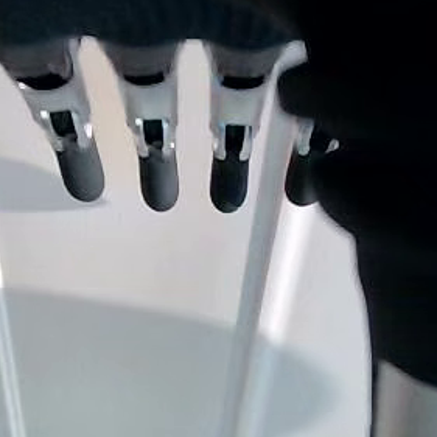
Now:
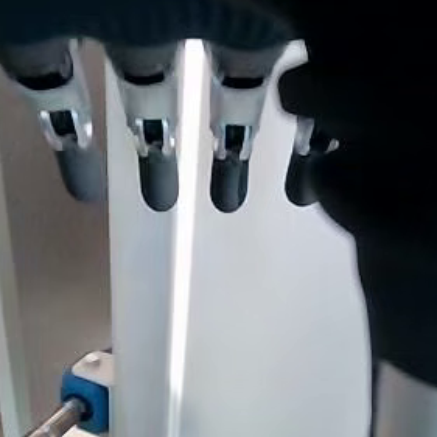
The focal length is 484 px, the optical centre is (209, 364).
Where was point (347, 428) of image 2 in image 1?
[196, 420]
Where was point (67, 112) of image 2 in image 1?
on the gripper
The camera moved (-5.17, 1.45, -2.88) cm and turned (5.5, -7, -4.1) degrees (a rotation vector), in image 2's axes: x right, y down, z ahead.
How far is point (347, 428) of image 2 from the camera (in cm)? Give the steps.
Same point in image 1: (196, 420)
Lens distortion: small
With the camera's turn undone = (196, 420) rotated by (-5.5, 7, 4.1) degrees = (250, 469)
Parallax in x = 250 - 347 = -97 px
Pixels from centre = 250 - 209 = 41 px
Depth = (focal length * move right - pixels from centre * move ahead) / parallax = (484 * (-5.17) - 41 * (-2.88)) / (-97) = (-2502.28 - (-118.08)) / (-97) = -2384.2 / (-97) = 24.6 cm
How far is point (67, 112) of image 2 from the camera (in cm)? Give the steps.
Same point in image 1: it moves with the camera, so can't triangulate
Depth ~ 12.8 cm
